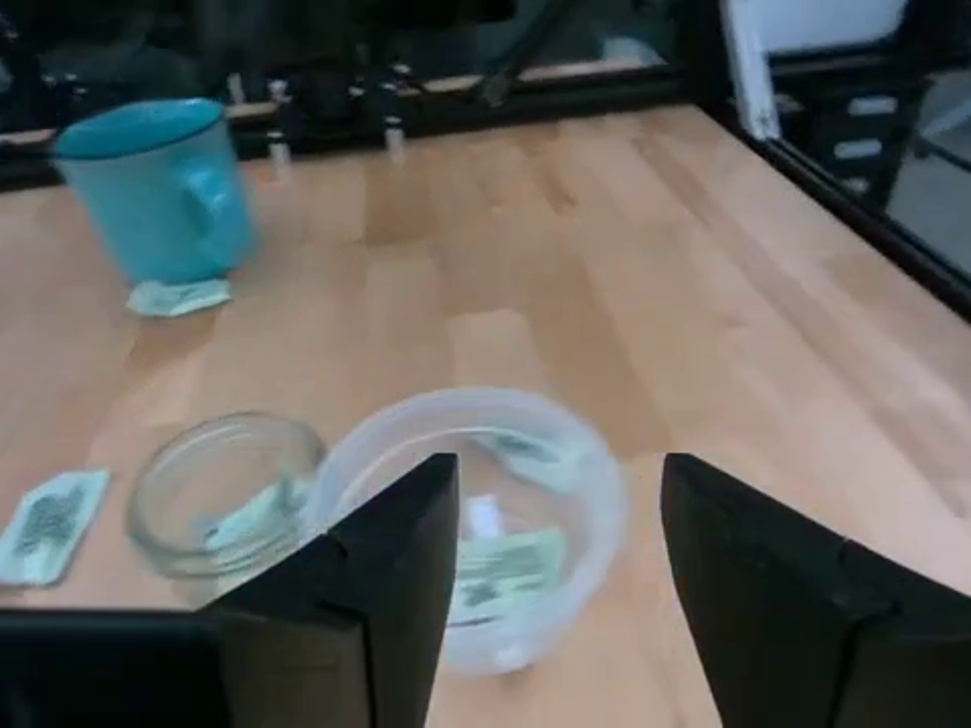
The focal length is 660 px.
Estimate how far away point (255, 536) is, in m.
0.257
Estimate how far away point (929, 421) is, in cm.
30.5
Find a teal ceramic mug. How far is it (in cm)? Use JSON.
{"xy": [146, 164], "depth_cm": 38.1}
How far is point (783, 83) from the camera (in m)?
0.638
